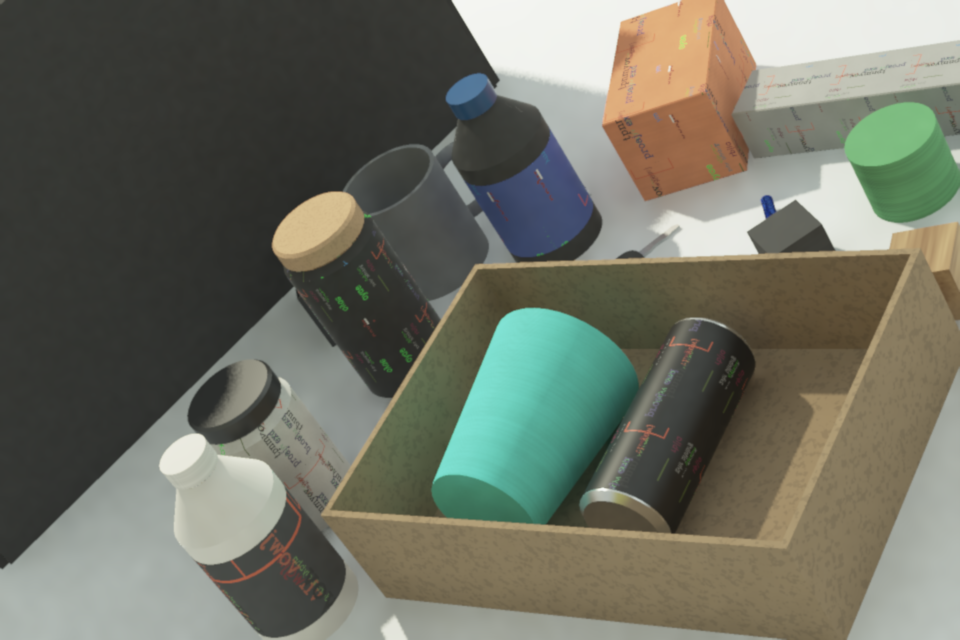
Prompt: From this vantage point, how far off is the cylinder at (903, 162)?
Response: 114.5 cm.

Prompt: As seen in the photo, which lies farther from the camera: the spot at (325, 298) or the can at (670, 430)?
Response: The spot at (325, 298).

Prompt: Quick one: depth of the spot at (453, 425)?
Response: 119.8 cm.

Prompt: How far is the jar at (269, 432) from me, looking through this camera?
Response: 117.7 cm.

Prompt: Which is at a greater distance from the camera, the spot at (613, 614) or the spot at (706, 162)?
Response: The spot at (706, 162).

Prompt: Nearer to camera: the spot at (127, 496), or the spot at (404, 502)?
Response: The spot at (404, 502).

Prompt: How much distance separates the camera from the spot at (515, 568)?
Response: 105.7 cm.

